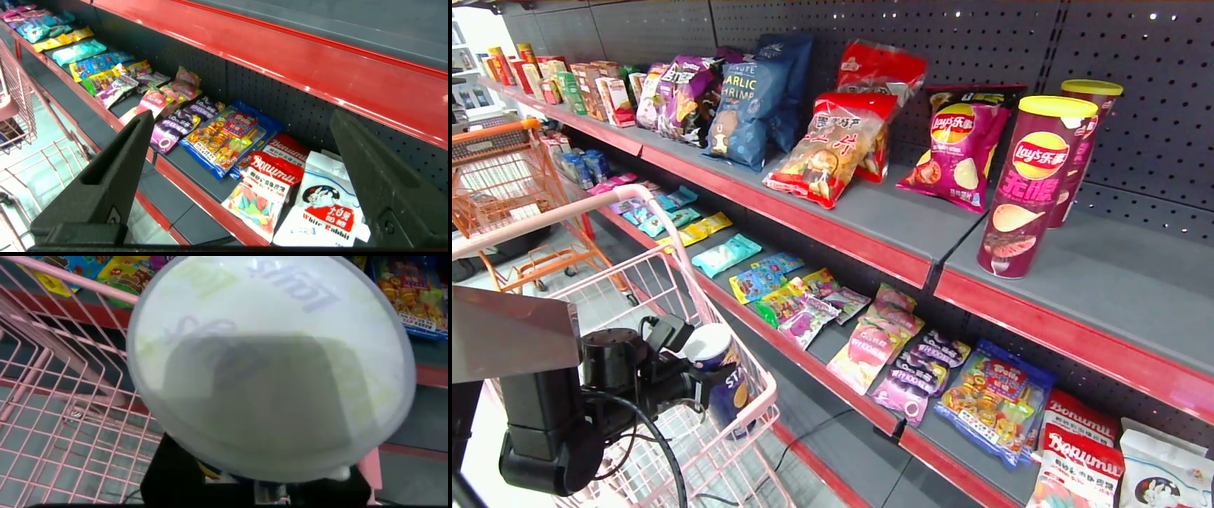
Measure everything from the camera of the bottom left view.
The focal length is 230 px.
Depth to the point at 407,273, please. Its depth is about 478 mm.
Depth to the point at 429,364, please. Its depth is about 427 mm.
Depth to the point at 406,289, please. Its depth is about 458 mm.
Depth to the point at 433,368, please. Its depth is about 428 mm.
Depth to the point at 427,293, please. Its depth is about 460 mm.
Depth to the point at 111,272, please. Its depth is about 406 mm.
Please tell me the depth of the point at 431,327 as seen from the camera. Roughly 422 mm from the viewpoint.
